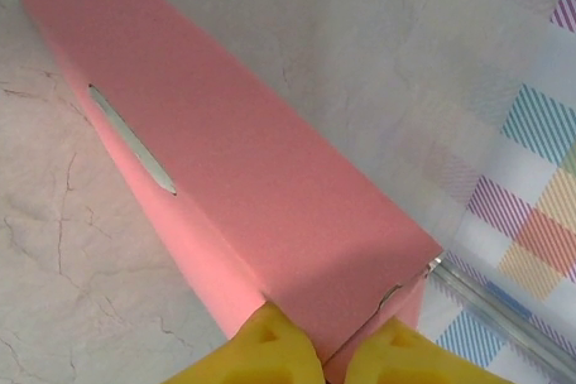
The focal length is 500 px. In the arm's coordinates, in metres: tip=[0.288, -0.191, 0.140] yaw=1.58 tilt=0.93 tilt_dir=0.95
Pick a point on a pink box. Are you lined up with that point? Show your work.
Pink box: at (270, 217)
Where the gripper would land if lowered straight down: (206, 226)
Offset right in the image ≈ 0.006 m
Offset up in the image ≈ 0.015 m
Image right, in the arm's axes = (cos(yaw), sin(yaw)) = (cos(1.58), sin(1.58)) = (-0.009, 1.000)
Image up, in the arm's axes = (-sin(yaw), cos(yaw)) = (-1.000, -0.009)
Move = offset right * image right + offset up * image up = 0.006 * (-0.009, 1.000) + 0.015 * (-1.000, -0.009) = (-0.015, 0.006) m
New position = tip + move = (0.288, -0.191) + (-0.015, 0.006) = (0.273, -0.185) m
Length of the move = sqrt((-0.015)^2 + 0.006^2) = 0.016 m
Lined up (within 0.02 m)? 0.016 < 0.02, so yes
